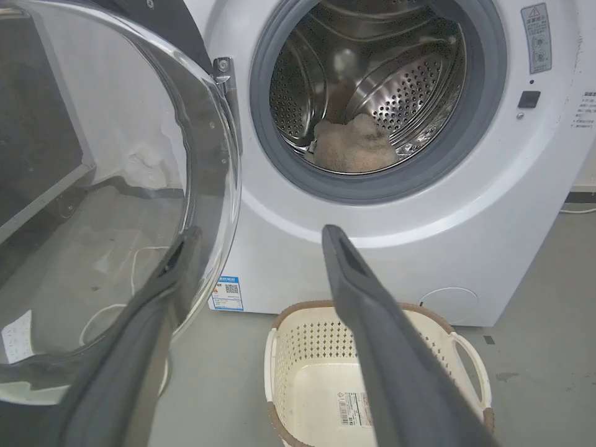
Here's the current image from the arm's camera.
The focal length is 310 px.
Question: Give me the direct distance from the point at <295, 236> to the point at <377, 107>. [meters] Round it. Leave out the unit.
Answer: 0.44

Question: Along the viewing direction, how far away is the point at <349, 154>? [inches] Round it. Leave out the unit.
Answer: 26

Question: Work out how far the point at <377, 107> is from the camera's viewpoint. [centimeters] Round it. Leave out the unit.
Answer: 78

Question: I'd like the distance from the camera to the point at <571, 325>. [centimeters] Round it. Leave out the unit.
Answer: 71

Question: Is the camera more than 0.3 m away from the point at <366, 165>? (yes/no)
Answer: Yes

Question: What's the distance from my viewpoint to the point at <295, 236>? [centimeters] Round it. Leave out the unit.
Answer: 55

